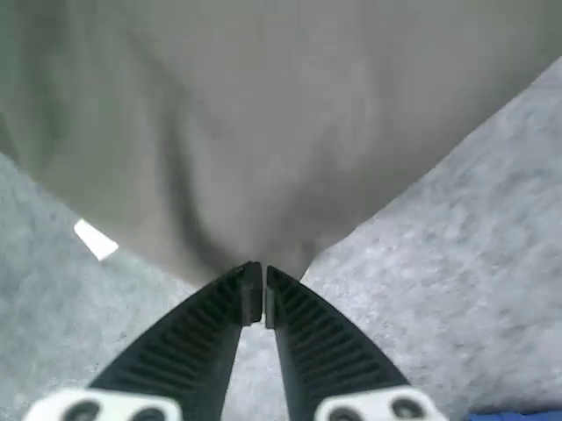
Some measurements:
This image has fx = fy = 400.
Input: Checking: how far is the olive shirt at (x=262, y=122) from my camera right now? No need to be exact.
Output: 0.15 meters.
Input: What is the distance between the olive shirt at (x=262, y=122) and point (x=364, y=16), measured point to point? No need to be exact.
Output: 0.05 meters.
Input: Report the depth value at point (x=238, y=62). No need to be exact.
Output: 0.15 meters.
